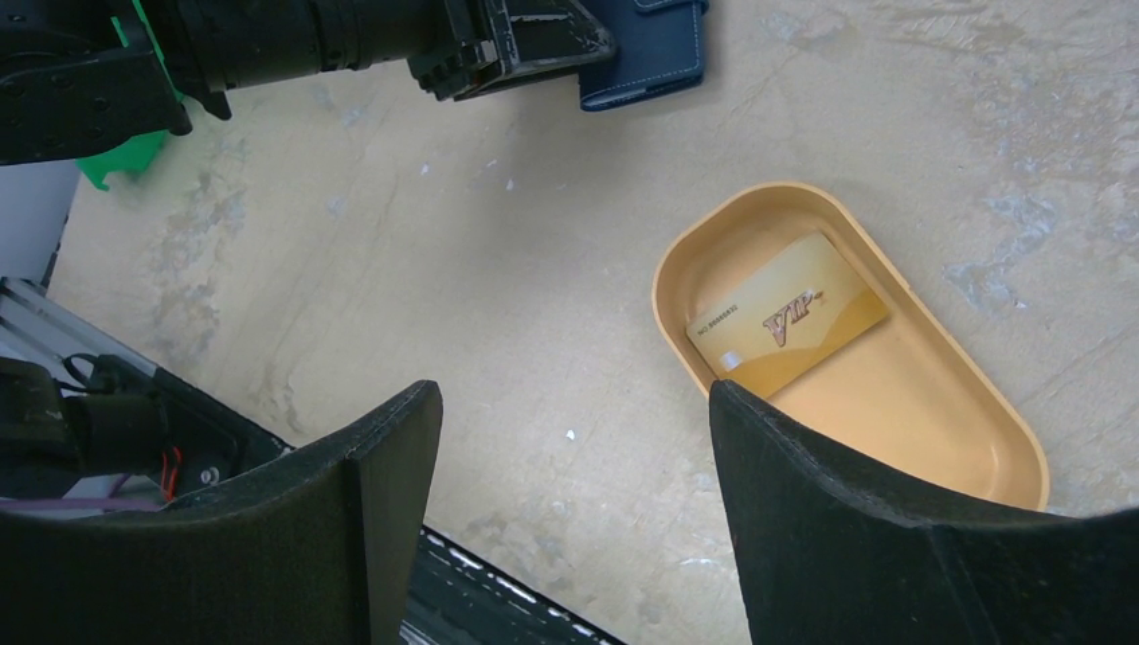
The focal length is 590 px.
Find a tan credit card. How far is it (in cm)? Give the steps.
Location: (805, 305)
Endpoints: (716, 372), (853, 269)
Size in the image = sqrt((853 - 716)^2 + (372 - 269)^2) = 171 px
Actual size ≈ 8.5 cm
Distance = focal length * actual size / size in the image = 590 * 8.5 / 171 = 29.3 cm
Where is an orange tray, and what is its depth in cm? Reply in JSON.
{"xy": [927, 417], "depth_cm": 27.7}
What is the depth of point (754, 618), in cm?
11.4
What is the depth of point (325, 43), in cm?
25.5
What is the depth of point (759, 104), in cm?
32.4
